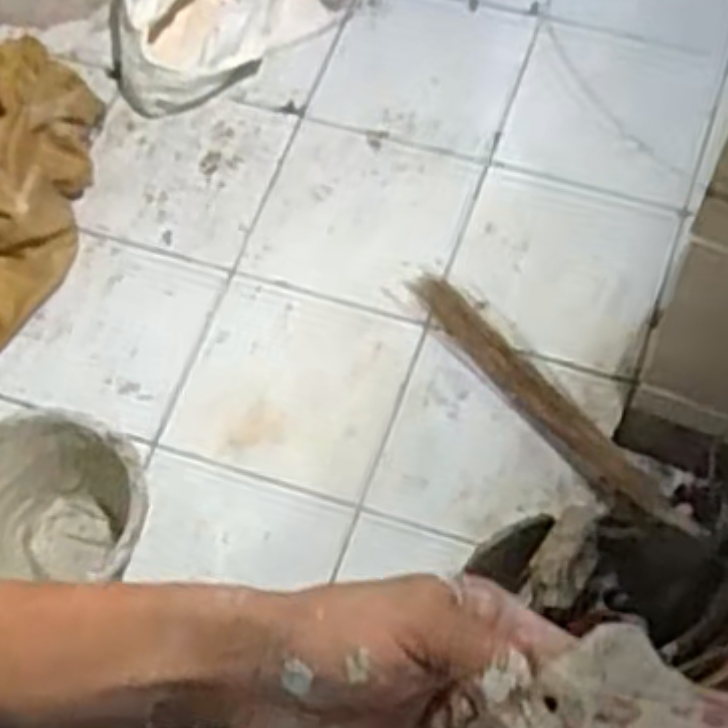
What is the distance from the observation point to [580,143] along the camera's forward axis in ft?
6.210

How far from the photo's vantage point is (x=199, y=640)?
431 mm

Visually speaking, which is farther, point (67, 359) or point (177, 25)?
point (177, 25)

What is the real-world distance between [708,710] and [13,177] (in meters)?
1.597

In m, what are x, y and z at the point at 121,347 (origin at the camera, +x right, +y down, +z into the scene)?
(-0.354, -0.021, 1.762)

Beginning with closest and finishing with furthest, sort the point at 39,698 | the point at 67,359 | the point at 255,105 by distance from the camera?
the point at 39,698 < the point at 67,359 < the point at 255,105

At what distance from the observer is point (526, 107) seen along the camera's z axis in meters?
1.929

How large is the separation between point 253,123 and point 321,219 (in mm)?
214

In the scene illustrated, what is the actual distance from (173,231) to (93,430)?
44.2 cm

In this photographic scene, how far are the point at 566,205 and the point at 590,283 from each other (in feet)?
0.466

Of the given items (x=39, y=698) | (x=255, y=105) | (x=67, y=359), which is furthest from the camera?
(x=255, y=105)

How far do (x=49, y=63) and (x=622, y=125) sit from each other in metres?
0.887

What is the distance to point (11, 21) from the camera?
6.917ft

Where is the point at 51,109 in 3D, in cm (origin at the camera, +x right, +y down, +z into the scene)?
(-47.6, -38.0, 187.6)

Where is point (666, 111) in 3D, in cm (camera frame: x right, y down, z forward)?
(45.4, -37.3, 191.5)

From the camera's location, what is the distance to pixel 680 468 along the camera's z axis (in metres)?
1.627

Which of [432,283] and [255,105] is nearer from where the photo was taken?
[432,283]

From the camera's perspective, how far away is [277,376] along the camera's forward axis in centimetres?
174.3

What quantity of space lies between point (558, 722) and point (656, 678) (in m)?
0.042

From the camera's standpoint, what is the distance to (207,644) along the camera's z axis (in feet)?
1.411

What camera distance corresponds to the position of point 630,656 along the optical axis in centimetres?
44.0

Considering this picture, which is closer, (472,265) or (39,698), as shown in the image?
(39,698)

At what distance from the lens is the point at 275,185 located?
1882 millimetres
